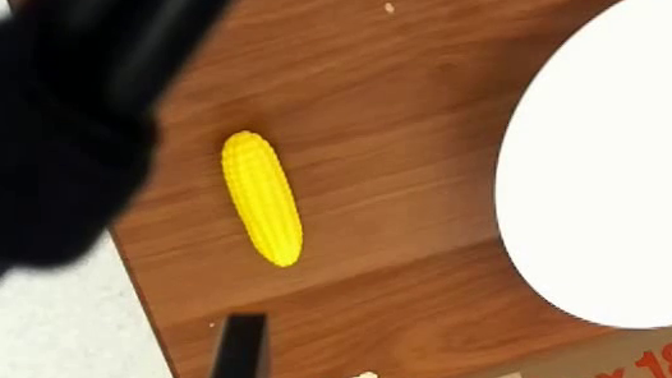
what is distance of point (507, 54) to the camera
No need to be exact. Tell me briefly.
It's roughly 54 centimetres from the lens.
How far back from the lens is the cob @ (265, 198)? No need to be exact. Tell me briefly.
53 centimetres or so.
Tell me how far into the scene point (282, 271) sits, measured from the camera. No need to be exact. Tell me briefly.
The camera is 60 centimetres from point (282, 271).
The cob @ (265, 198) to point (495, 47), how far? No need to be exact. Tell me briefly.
~16 centimetres
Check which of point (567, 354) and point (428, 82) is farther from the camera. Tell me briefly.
That would be point (567, 354).
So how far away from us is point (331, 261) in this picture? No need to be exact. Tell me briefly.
60 centimetres or so.
